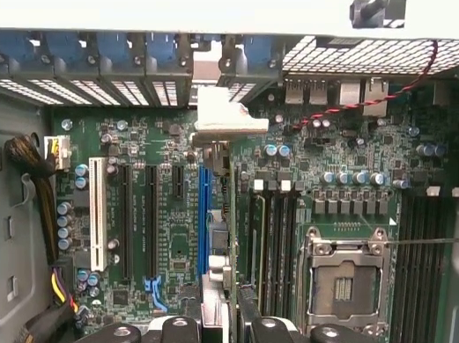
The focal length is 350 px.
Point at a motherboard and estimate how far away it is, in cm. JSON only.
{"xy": [318, 193], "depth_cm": 27.5}
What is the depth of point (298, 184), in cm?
25.5
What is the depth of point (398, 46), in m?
0.169
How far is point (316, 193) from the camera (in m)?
0.274
